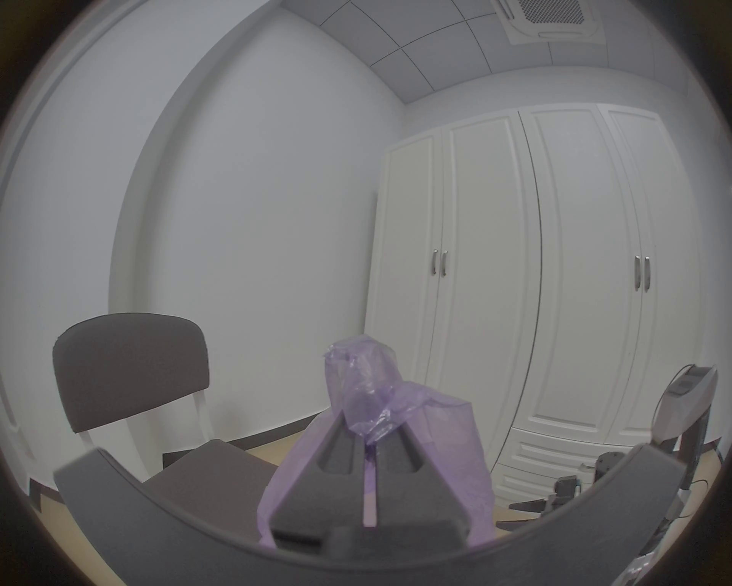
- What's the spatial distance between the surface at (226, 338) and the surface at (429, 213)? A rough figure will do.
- Roughly 107 cm.
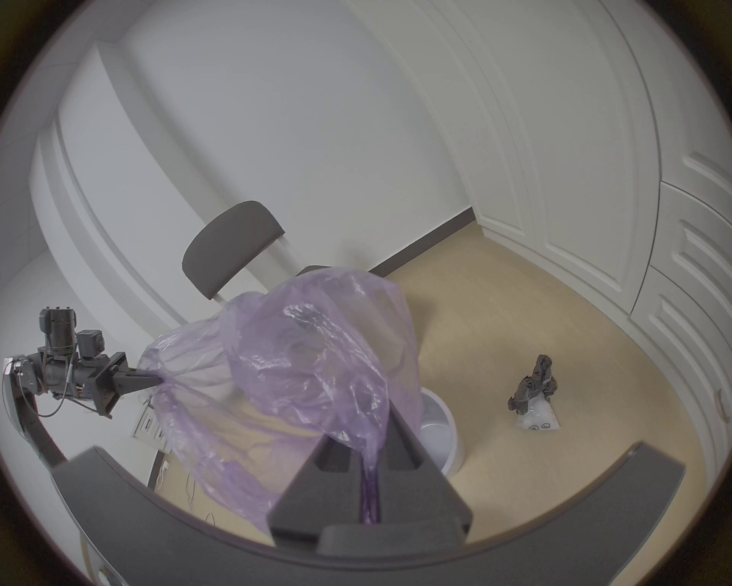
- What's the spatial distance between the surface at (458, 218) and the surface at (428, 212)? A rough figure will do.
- Roughly 20 cm.
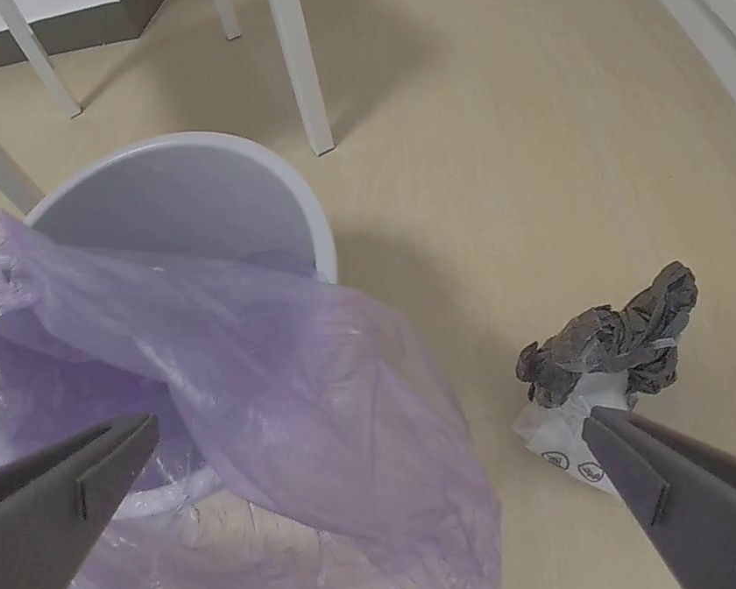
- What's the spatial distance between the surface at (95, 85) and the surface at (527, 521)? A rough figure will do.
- Roughly 94 cm.
